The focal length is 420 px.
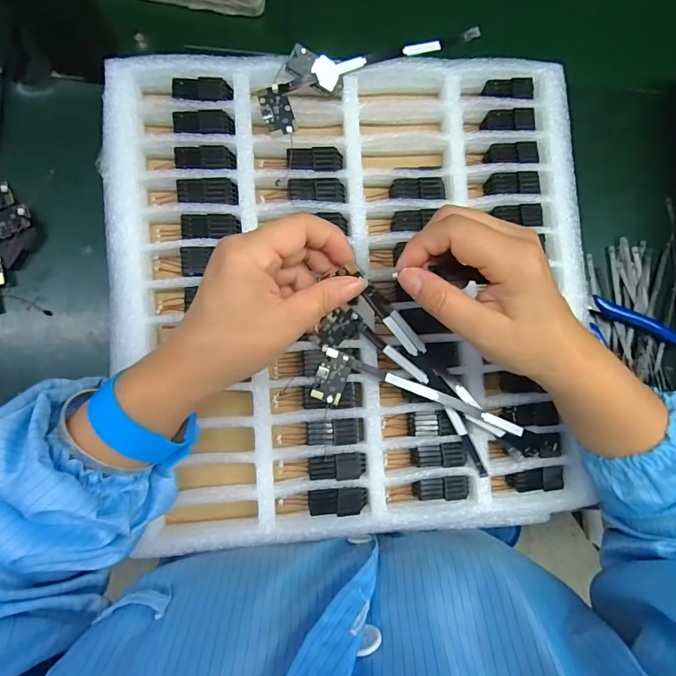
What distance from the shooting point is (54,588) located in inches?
9.35

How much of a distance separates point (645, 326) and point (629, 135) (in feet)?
0.63

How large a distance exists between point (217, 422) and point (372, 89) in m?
0.27

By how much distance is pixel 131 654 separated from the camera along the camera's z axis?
0.669ft

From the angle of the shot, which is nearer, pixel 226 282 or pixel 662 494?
pixel 226 282

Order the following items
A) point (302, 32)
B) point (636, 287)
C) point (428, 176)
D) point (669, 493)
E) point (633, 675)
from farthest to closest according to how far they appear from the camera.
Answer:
point (302, 32), point (636, 287), point (428, 176), point (669, 493), point (633, 675)

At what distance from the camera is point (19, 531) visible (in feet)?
0.67

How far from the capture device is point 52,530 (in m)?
0.21

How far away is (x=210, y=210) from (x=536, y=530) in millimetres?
1220

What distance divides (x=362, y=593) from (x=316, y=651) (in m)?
0.05

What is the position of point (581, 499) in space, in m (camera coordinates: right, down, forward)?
(0.181, 0.120, 0.312)

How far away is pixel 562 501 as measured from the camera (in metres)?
0.31

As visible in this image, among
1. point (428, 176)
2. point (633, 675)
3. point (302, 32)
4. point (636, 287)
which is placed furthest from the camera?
point (302, 32)

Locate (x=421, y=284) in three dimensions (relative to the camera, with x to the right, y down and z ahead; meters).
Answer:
(0.045, -0.029, 0.224)

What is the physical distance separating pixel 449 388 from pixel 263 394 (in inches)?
5.25

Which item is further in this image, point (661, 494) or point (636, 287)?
point (636, 287)

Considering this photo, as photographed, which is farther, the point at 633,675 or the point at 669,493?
the point at 669,493

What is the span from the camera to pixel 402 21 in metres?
0.51

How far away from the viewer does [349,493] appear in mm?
293

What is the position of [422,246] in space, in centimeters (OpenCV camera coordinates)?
(4.5, -4.8, 22.0)

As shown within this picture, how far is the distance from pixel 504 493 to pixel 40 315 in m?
0.39

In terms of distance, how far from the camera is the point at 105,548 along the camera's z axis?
23.1 centimetres

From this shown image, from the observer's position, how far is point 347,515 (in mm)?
292
